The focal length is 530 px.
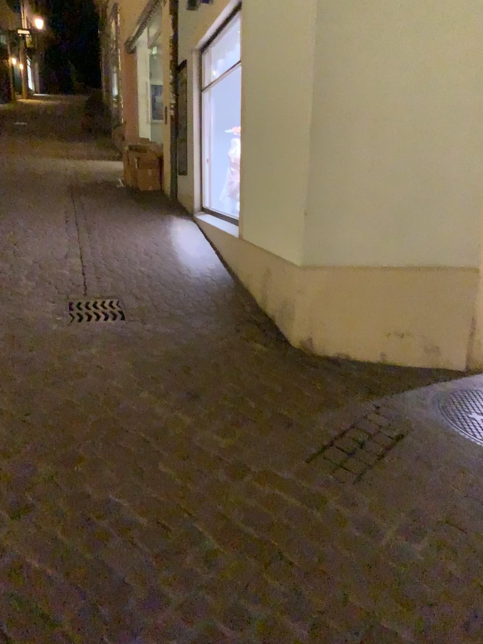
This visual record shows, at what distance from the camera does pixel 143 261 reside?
4.84 m

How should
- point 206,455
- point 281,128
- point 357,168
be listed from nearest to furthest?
point 206,455 → point 357,168 → point 281,128

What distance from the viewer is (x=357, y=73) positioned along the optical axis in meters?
2.83

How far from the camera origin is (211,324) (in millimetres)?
3482

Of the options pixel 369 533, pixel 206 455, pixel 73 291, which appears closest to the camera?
pixel 369 533

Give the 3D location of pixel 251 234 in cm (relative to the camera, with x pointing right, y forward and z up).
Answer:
(9, 412, 62)

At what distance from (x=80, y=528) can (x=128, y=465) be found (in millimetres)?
358

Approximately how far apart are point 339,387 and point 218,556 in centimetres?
136

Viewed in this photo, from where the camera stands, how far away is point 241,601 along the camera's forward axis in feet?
5.02

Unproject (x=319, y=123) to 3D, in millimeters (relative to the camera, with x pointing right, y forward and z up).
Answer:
(434, 2932, 1052)

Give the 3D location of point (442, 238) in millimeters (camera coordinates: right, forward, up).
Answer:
(1160, 3064, 436)

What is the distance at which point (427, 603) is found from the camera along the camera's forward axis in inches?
61.7

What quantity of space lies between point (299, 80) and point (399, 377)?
1756 mm

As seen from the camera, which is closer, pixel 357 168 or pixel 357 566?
pixel 357 566

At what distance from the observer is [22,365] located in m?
2.78

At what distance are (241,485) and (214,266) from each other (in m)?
2.95

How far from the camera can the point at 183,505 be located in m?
1.88

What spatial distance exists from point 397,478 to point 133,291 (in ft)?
8.31

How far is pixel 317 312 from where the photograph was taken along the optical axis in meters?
3.16

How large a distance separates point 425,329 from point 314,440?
1.23 meters

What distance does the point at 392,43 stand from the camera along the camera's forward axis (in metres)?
2.80

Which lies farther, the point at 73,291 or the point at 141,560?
the point at 73,291

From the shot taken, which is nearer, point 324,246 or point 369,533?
point 369,533
